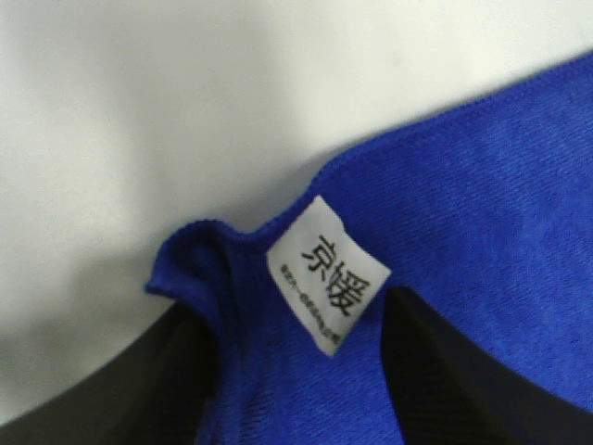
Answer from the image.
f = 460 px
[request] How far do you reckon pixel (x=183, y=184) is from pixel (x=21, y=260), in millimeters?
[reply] 42
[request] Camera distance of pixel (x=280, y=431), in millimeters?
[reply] 118
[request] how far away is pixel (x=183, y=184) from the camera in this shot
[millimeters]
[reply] 118
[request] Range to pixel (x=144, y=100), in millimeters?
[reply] 114
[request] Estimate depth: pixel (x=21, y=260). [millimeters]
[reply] 111
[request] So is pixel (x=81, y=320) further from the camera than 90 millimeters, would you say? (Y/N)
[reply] Y
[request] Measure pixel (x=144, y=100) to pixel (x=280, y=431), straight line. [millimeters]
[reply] 91
